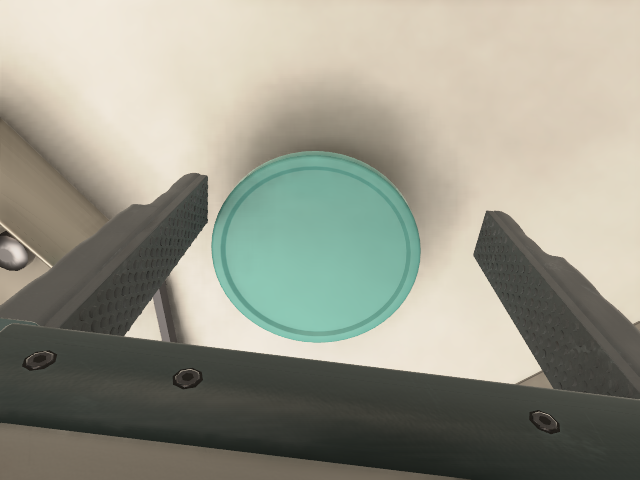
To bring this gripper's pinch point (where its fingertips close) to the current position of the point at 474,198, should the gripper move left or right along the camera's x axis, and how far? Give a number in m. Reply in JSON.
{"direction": "right", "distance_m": 0.076}

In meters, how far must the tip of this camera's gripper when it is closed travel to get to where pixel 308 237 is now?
0.02

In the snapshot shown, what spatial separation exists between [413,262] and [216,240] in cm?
9.8

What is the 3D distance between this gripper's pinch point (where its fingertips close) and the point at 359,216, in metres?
0.008

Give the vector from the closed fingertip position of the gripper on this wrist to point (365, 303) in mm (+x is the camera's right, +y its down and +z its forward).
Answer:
(13, 45, 22)

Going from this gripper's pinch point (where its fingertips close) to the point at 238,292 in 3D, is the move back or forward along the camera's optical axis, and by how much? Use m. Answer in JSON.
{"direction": "forward", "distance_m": 0.022}

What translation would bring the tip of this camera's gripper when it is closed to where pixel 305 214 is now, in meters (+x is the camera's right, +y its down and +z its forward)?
(-0.018, -0.001, 0.003)

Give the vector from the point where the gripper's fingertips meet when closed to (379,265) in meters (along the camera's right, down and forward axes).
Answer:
(0.019, 0.024, 0.013)

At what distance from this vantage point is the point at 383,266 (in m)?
0.22

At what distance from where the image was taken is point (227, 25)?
0.22 meters

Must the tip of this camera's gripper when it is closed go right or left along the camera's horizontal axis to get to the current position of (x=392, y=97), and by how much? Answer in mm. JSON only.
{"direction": "right", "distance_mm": 26}

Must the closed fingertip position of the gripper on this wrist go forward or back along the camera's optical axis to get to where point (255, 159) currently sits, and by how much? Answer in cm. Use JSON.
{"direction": "forward", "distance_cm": 3.6}

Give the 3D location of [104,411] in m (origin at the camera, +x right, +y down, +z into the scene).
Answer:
(-0.031, 0.025, 0.063)

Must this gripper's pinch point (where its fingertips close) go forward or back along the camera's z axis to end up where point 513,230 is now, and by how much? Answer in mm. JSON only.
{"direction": "back", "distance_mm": 26}

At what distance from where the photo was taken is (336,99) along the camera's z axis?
0.751 ft

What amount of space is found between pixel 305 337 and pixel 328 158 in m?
0.10

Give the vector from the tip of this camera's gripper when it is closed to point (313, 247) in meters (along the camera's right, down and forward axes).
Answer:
(-0.015, 0.015, 0.010)

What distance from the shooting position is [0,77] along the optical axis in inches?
9.07

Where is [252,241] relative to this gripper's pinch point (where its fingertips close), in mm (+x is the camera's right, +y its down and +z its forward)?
(-45, 12, 10)
